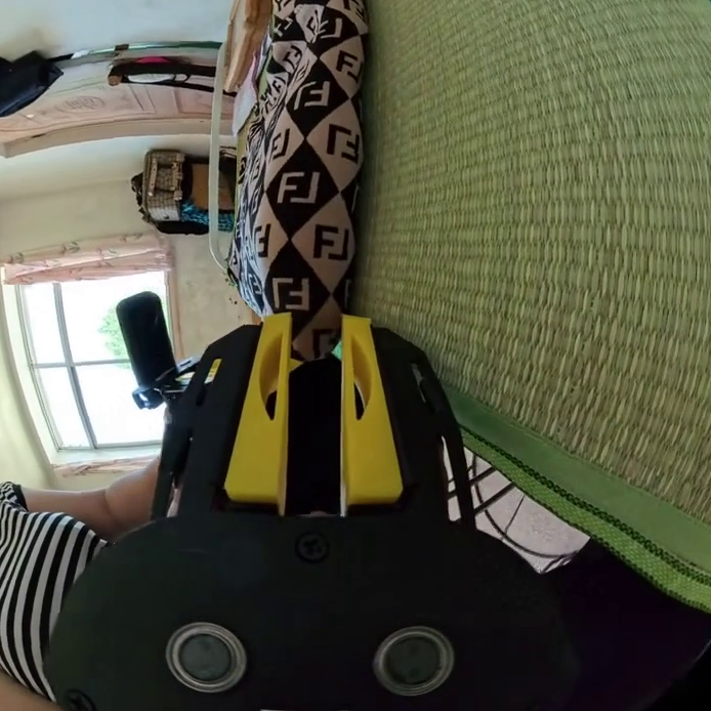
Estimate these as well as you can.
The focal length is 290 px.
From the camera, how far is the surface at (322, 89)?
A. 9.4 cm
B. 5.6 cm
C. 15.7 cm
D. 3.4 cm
C.
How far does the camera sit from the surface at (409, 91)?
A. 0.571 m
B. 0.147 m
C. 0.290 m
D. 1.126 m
B.
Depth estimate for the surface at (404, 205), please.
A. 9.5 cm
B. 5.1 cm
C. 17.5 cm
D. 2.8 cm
C.
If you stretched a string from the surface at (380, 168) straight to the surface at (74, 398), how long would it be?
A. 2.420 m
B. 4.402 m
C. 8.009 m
B.
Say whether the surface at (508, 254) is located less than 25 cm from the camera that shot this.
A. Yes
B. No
A.
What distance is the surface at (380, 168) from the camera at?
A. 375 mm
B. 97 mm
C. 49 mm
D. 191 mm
D.
